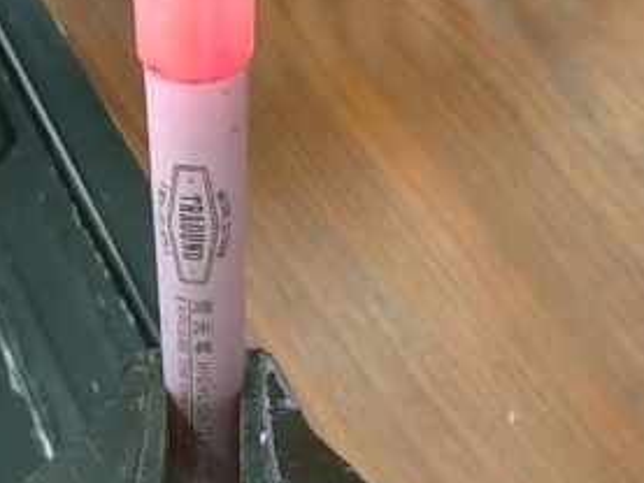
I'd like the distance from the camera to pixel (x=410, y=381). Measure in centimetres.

33.7 centimetres from the camera.

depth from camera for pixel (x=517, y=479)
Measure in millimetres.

Approximately 314 millimetres.

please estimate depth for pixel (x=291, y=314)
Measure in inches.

14.3 inches.

